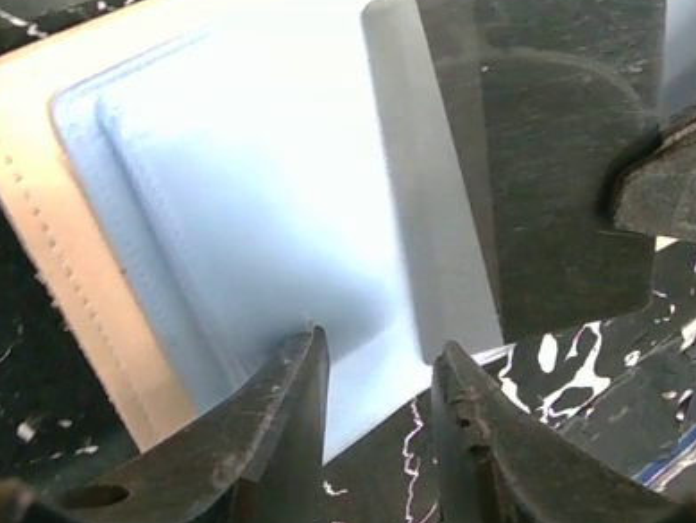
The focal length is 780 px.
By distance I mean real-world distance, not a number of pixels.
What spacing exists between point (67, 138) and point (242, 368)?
0.055 metres

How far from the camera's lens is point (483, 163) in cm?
15.0

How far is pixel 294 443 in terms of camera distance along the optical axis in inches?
4.04

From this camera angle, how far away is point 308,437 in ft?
0.390

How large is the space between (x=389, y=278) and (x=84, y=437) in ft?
0.213

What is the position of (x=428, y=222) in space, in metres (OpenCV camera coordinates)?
(0.016, -0.008, 0.153)

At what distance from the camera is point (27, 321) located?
0.129m

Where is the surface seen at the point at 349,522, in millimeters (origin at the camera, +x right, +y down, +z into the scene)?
(1, 68, 204)

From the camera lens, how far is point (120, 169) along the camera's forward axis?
0.119 meters

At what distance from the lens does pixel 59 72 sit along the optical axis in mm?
109

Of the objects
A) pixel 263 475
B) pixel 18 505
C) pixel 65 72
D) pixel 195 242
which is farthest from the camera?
pixel 195 242

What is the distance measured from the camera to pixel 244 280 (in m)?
0.138

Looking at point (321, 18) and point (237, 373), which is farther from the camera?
point (237, 373)

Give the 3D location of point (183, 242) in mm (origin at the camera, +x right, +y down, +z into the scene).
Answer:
(-27, -3, 129)

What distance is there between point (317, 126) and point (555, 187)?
0.054 m

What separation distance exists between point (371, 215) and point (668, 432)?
0.190 metres

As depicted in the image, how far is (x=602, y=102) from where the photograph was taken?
148mm

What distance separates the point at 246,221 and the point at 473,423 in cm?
5.7

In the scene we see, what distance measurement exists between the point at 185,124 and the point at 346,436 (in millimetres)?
84

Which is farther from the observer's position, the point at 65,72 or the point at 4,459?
the point at 4,459

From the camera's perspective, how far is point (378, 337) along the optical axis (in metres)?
0.162

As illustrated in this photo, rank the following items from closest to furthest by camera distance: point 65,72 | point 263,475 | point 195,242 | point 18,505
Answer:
point 18,505, point 263,475, point 65,72, point 195,242
